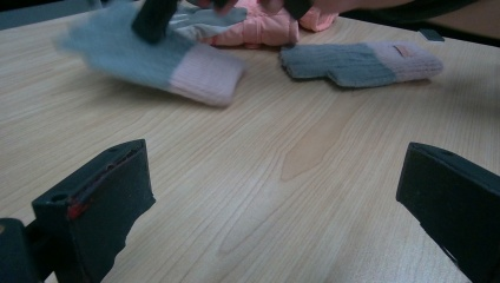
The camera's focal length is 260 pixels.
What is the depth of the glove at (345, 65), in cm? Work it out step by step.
Physical size: about 16.3 cm
Edges: (285, 68), (440, 61)
Size in the image = sqrt((440 - 285)^2 + (68 - 61)^2) = 155 px
Distance = focal length * physical size / size in the image = 260 * 16.3 / 155 = 27.3 cm
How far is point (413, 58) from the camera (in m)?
0.269
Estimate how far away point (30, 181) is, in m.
0.160
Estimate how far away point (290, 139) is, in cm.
19.3
